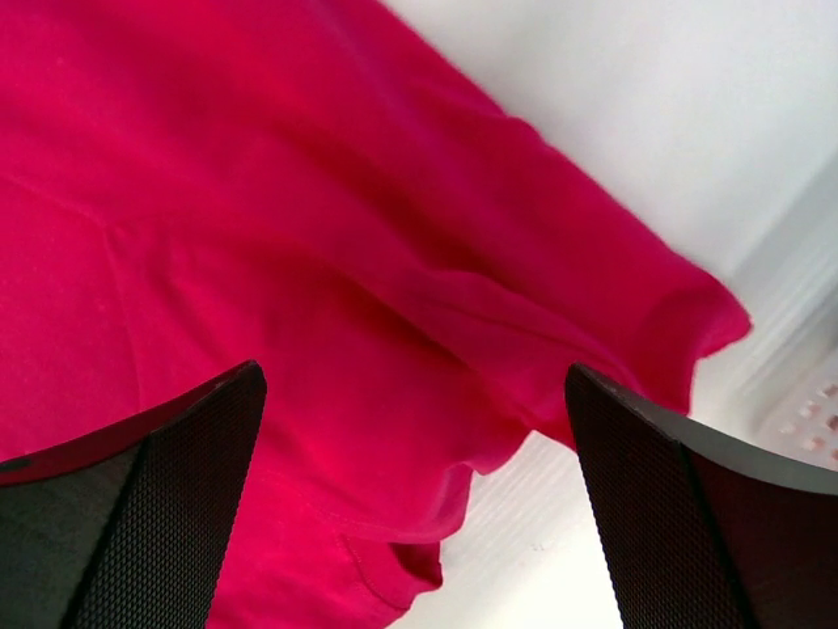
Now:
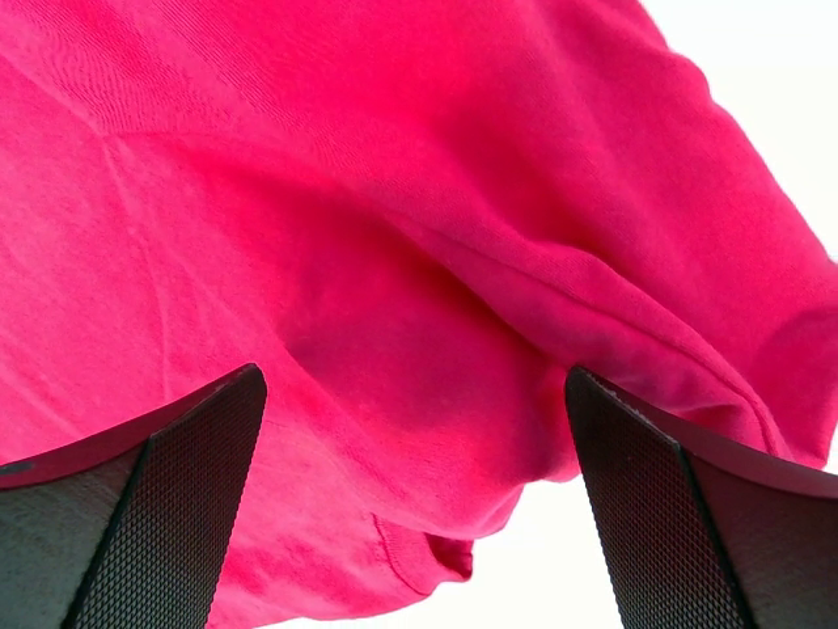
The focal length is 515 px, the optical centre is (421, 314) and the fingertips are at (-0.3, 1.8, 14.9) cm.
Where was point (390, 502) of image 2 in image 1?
[355, 518]
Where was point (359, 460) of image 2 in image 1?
[323, 484]
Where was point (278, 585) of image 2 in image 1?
[263, 622]
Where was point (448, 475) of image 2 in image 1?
[402, 483]
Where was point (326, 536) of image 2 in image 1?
[303, 568]
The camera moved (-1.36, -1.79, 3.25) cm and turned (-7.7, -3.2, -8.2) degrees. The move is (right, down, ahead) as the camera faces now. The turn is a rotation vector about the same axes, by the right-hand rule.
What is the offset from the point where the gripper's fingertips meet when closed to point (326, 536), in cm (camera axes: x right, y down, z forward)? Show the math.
Match in image 1: (303, 568)
Lens distortion: small
Without the rotation = (303, 568) rotated by (7.7, 3.2, 8.2) degrees = (310, 469)
Shift in y = 469 − 536 = -67 px
Pixels from centre = 469 − 314 = 155 px
Depth = (focal length × move down − pixels from centre × move ahead) / shift = (515 × (-1.79) − 155 × 3.25) / (-67) = (-921.85 − 503.75) / (-67) = -1425.6 / (-67) = 21.3 cm
Right of the camera = (x − centre x) × depth / focal length = (326 − 421) × 21.3 / 515 = -3.9 cm
Down from the camera = (y − centre y) × depth / focal length = (536 − 314) × 21.3 / 515 = 9.2 cm
Offset = (right, down, depth) − fingertips = (-3.9, 9.2, 21.3) − (-0.3, 1.8, 14.9) = (-3.6, 7.4, 6.4) cm
Would closing now pinch that exact spot? no
